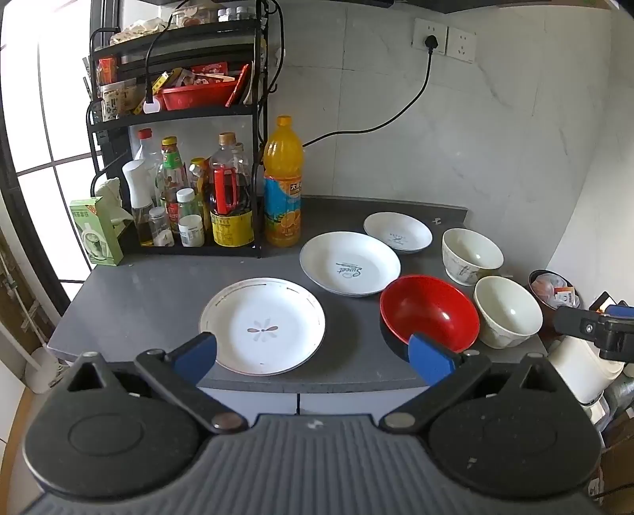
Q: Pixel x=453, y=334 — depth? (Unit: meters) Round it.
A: 0.46 m.
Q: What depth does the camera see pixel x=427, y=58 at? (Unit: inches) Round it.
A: 22 in.
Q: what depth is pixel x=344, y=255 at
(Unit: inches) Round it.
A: 26 in.
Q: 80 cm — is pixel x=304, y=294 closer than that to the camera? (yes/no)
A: Yes.
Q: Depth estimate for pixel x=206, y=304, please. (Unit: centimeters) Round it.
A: 53 cm.
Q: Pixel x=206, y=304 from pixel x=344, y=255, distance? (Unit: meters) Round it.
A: 0.32 m.
